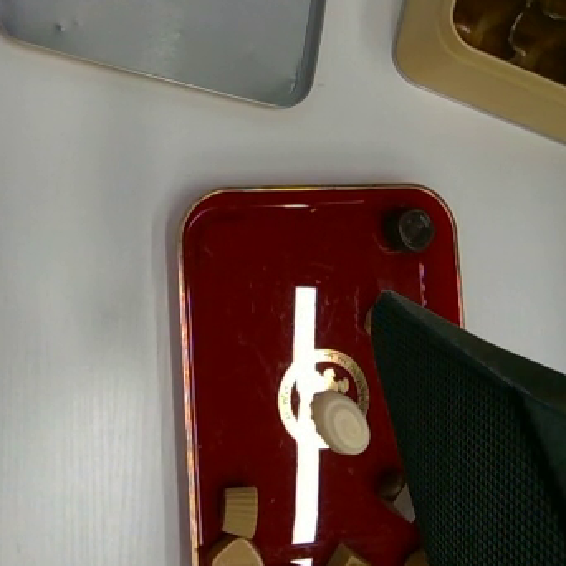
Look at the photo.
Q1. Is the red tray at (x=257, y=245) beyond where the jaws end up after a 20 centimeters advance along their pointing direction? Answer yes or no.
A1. No

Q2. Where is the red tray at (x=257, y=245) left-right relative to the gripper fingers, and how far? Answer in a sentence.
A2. The lateral shift required before the jaws line up with the red tray at (x=257, y=245) is 4.4 centimeters to the right.

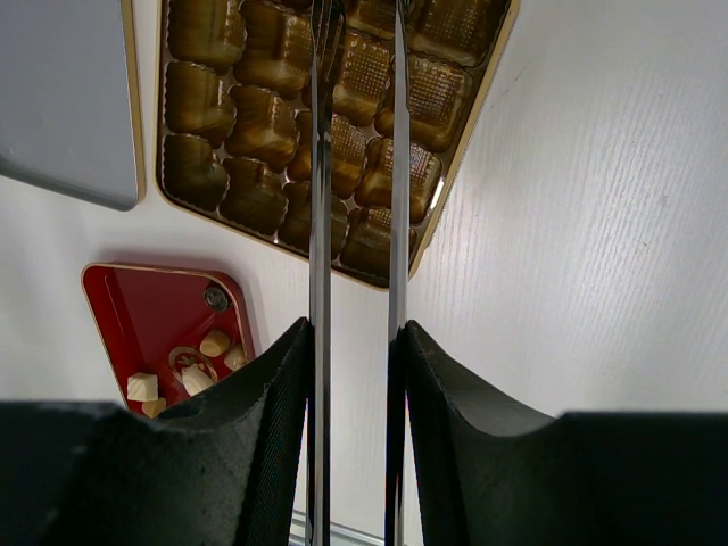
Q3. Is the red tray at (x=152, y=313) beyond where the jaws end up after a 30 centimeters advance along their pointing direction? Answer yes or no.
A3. No

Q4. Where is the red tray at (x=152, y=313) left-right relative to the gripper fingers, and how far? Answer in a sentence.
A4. The lateral shift required before the jaws line up with the red tray at (x=152, y=313) is 20.0 centimeters to the left.

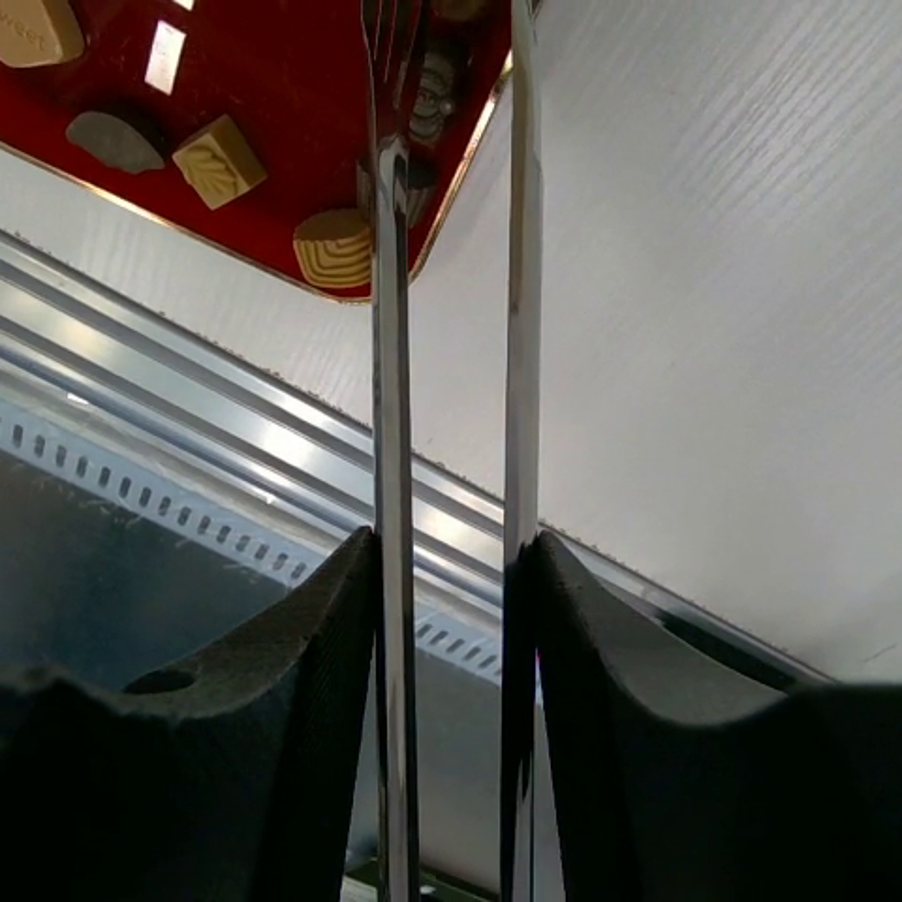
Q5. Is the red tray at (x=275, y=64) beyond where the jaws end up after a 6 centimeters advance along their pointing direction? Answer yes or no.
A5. Yes

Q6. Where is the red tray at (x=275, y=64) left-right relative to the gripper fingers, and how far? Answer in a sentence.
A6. The lateral shift required before the jaws line up with the red tray at (x=275, y=64) is 5.8 centimeters to the left.

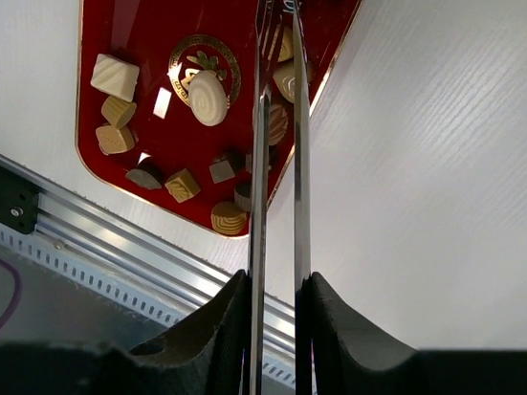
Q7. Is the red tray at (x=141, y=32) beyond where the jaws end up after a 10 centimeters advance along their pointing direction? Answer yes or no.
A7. Yes

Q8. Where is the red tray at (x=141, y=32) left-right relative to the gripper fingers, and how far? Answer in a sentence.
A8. The lateral shift required before the jaws line up with the red tray at (x=141, y=32) is 9.9 centimeters to the left.

